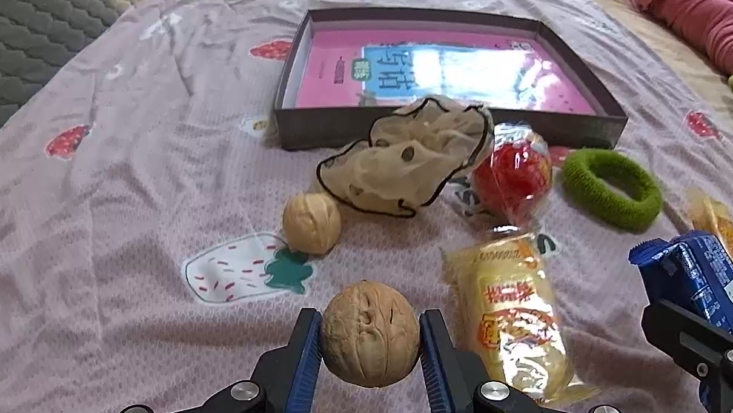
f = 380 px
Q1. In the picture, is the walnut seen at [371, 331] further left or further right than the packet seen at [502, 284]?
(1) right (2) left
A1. 2

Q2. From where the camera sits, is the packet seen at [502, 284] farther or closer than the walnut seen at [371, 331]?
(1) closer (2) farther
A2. 2

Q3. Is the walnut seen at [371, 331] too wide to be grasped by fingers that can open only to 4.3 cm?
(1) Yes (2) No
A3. 2

